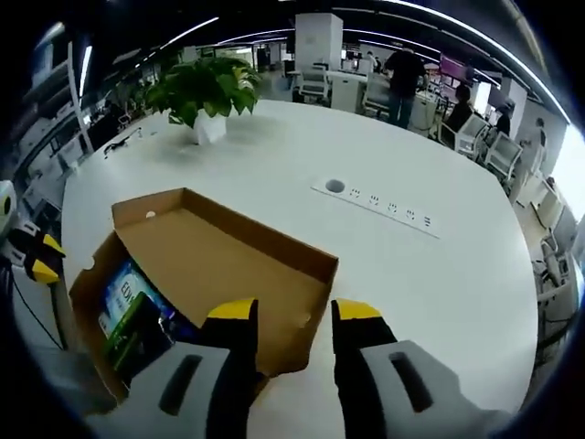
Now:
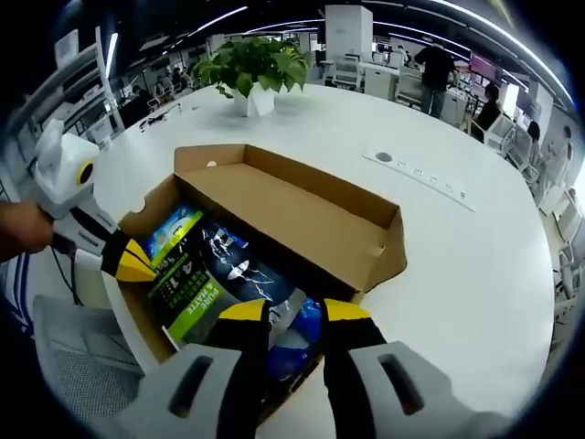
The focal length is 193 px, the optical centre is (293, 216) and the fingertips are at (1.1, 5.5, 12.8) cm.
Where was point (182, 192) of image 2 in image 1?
[124, 247]
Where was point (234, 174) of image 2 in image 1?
[173, 223]
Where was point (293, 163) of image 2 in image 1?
[228, 212]
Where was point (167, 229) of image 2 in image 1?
[117, 283]
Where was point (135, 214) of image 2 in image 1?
[87, 271]
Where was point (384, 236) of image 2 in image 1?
[319, 294]
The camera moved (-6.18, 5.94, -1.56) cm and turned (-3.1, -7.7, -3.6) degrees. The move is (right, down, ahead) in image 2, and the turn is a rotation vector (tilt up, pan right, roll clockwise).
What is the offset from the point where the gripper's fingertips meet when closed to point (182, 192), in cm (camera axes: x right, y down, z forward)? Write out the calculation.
Same point in image 1: (124, 247)
Lens distortion: too large to triangulate
Depth by eye ≈ 26.8 cm
Right of the camera ≈ -17.5 cm
Down from the camera ≈ -3.8 cm
Offset = (right, down, depth) − fingertips = (-17.5, -3.8, 26.8) − (1.1, 5.5, 12.8) = (-18.6, -9.3, 14.0) cm
If I closed now, would that point be between the fingertips? no
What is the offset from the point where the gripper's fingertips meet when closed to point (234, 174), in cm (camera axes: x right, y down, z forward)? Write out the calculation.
Same point in image 1: (173, 223)
Lens distortion: too large to triangulate
Depth by eye ≈ 29.8 cm
Right of the camera ≈ -9.5 cm
Down from the camera ≈ -6.8 cm
Offset = (right, down, depth) − fingertips = (-9.5, -6.8, 29.8) − (1.1, 5.5, 12.8) = (-10.6, -12.3, 17.0) cm
If I closed now, would that point be between the fingertips? no
